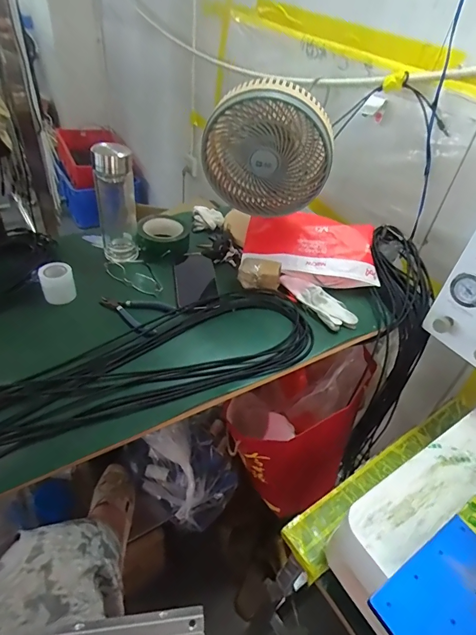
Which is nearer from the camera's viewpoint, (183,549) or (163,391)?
(163,391)

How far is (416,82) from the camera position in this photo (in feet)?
2.699

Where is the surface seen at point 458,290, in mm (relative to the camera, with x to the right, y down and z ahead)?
(369, -46, 644)

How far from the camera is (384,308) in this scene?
28.20 inches

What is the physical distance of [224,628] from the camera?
984 millimetres

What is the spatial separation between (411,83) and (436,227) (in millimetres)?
314

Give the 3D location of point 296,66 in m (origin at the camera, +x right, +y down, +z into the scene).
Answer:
(0.226, -0.964, 1.484)

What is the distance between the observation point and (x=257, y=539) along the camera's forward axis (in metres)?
1.074

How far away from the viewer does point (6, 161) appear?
1111 mm

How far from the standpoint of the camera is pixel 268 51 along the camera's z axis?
1439 millimetres

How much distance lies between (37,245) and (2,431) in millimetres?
388

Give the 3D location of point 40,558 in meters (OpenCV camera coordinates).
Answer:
(-0.199, 0.243, 0.389)

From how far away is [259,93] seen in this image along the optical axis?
23.83 inches

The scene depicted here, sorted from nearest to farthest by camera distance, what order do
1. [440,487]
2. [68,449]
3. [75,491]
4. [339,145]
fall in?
1. [68,449]
2. [440,487]
3. [75,491]
4. [339,145]

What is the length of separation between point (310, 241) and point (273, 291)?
0.452 feet

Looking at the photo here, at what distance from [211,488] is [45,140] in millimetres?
1160

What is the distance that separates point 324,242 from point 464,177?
350 mm

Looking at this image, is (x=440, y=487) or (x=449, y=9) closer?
(x=440, y=487)

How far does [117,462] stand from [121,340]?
438mm

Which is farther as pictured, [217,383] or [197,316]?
[197,316]

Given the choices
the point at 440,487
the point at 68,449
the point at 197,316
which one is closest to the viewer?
the point at 68,449

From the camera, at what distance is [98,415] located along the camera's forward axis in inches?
19.97

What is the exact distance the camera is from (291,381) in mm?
767
